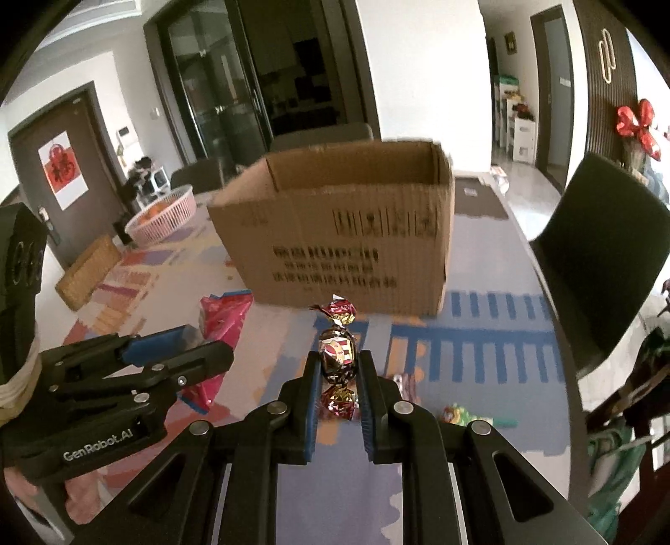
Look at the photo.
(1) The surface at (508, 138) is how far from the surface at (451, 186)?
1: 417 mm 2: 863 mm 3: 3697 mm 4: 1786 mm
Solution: 3: 3697 mm
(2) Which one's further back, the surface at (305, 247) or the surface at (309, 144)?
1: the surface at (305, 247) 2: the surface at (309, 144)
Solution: 2: the surface at (309, 144)
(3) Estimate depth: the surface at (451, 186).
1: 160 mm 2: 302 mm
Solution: 1: 160 mm
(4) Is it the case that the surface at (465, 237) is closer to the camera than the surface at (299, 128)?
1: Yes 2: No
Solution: 1: Yes
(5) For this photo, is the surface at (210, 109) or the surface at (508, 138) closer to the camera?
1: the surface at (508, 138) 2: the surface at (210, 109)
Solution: 2: the surface at (210, 109)
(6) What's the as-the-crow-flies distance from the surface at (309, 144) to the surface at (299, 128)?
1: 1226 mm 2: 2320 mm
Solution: 2: 2320 mm
